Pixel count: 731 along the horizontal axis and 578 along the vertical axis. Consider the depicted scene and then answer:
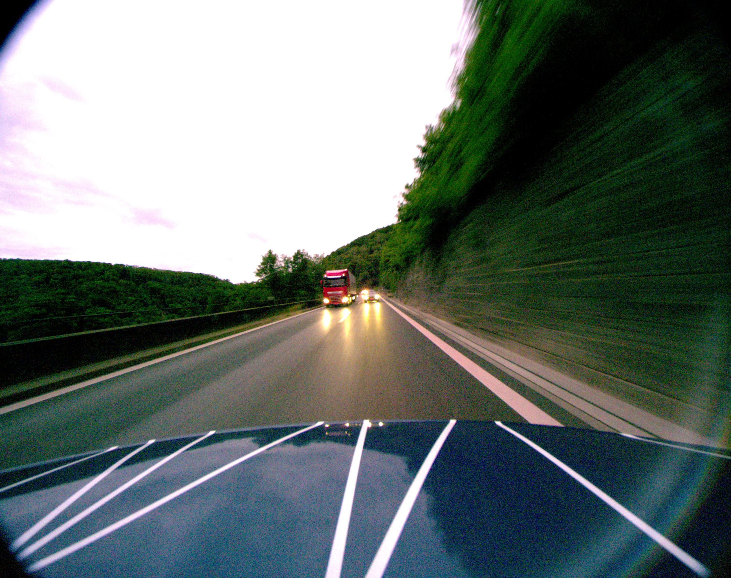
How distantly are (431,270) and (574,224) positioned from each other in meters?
11.0

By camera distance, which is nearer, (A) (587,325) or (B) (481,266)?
(A) (587,325)

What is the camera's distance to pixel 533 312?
5.12m

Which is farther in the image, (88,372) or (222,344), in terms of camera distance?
(222,344)

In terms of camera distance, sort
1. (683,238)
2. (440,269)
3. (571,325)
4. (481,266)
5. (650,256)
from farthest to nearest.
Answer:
(440,269)
(481,266)
(571,325)
(650,256)
(683,238)

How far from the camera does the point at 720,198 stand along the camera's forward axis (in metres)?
2.59

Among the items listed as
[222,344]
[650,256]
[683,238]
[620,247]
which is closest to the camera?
[683,238]

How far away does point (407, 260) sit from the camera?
27.7 meters

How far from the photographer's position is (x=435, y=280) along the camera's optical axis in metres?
14.1

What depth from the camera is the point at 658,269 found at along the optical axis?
300 centimetres

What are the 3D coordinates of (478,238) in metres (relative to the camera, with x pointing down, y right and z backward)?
(-1.82, 3.83, -8.83)

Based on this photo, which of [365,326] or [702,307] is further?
[365,326]

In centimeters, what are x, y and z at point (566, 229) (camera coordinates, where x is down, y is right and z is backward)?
(-115, 366, -472)

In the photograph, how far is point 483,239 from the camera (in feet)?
27.6

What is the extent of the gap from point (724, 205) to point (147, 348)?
11.0 meters

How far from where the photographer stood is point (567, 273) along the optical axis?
4.44 metres

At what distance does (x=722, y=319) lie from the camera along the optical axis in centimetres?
236

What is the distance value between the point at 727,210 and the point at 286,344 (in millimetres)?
8925

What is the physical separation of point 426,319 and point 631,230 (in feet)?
30.9

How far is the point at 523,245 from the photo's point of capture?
595 centimetres

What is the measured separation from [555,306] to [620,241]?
1378 mm

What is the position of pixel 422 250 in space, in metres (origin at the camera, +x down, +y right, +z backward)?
(-3.31, 4.44, -20.40)

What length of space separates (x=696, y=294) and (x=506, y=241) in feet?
14.7
